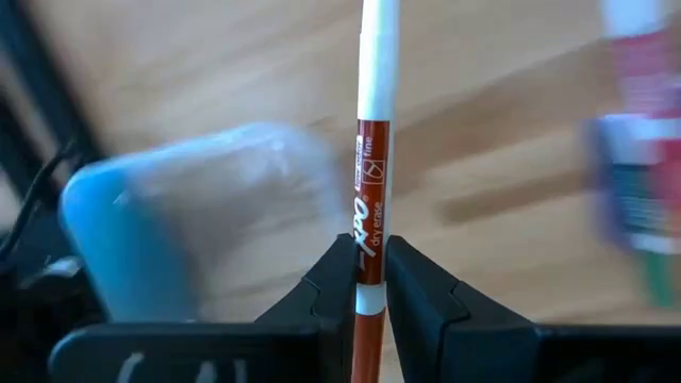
what depth is the red marker at 374,160 at
In inches, please. Roughly is fine.
Answer:
approx. 4 inches
what depth is the surface at 259,86 at
In inches, please. Roughly is fine.
Answer:
approx. 9 inches
what depth is the surface at 484,254 at
In inches, please. Roughly is fine.
Answer:
approx. 10 inches
what depth is the surface at 183,48 at
In inches, please. Roughly is fine.
Answer:
approx. 9 inches
what depth is the surface at 578,312 at
In inches, please. Roughly is fine.
Answer:
approx. 10 inches
